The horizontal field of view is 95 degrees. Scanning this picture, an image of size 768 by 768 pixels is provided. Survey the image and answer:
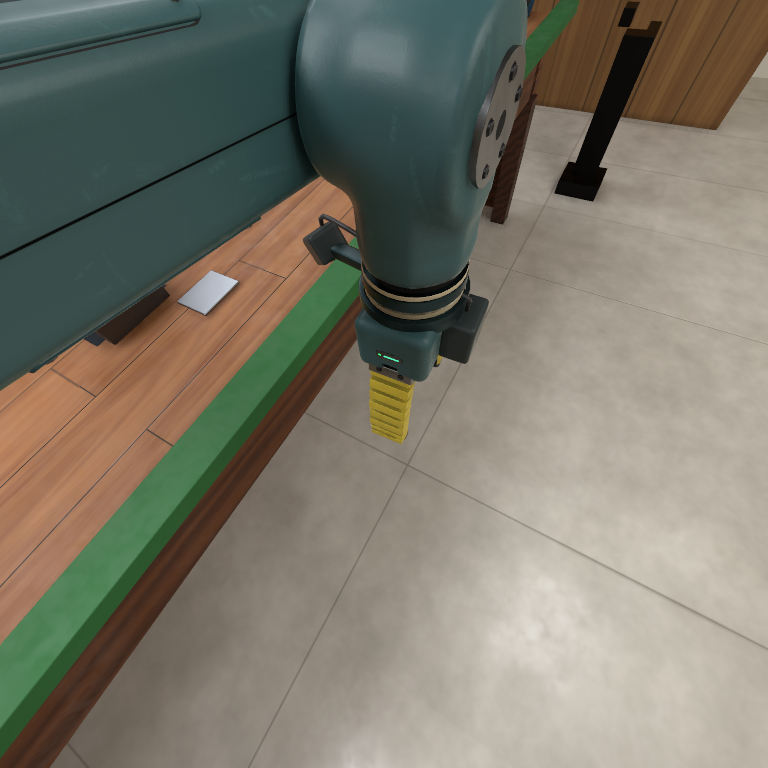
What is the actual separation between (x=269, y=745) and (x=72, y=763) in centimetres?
57.0

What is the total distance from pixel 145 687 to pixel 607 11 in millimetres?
4087

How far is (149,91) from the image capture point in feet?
0.300

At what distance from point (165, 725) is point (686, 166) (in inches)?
144.71

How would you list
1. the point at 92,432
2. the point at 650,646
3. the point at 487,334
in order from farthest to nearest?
the point at 487,334, the point at 650,646, the point at 92,432

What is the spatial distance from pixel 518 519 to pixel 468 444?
0.316 meters

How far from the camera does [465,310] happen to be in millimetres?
217

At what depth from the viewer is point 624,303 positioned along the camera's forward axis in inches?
66.06

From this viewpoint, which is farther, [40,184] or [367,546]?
[367,546]

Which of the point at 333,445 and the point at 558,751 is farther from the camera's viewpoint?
the point at 333,445

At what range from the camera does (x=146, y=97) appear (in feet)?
0.300

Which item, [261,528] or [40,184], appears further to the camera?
[261,528]

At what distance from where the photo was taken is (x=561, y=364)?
153.3 centimetres

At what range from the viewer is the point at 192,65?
9.8 centimetres

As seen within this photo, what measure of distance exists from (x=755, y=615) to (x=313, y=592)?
4.453 ft

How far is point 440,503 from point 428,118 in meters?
1.292

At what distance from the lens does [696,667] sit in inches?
39.15

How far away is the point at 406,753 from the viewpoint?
0.950 meters

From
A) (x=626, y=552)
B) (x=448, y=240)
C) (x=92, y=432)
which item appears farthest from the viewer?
(x=626, y=552)

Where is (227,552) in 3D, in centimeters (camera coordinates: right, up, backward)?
(-56.1, -60.4, -124.5)

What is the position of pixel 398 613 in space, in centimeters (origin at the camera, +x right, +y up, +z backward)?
(4.7, -73.6, -111.4)

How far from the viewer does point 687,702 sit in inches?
37.77

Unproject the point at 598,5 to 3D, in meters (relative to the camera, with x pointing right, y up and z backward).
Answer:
(1.357, 2.394, -2.196)
